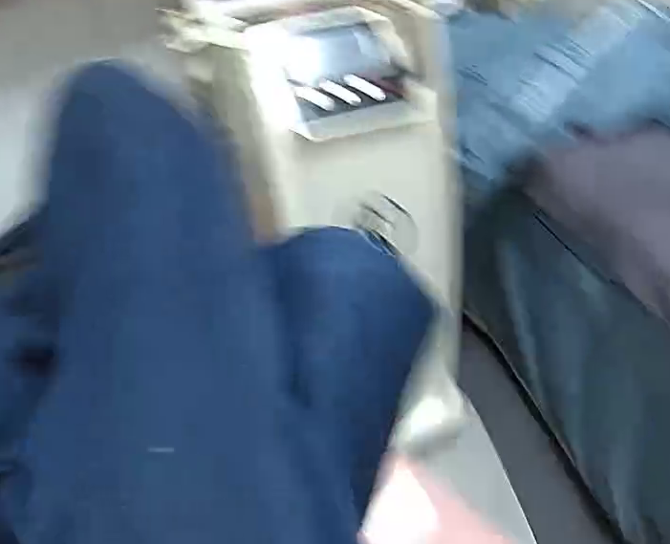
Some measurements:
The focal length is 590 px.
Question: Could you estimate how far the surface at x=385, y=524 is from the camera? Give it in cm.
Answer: 49.5 cm

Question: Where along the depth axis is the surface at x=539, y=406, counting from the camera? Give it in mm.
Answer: 1385 mm

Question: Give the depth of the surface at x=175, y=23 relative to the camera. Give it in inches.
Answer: 38.2 in

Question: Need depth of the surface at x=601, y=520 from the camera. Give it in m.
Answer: 1.225 m

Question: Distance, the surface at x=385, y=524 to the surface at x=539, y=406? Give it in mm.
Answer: 1009 mm

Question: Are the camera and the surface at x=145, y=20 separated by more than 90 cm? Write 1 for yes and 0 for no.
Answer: 1

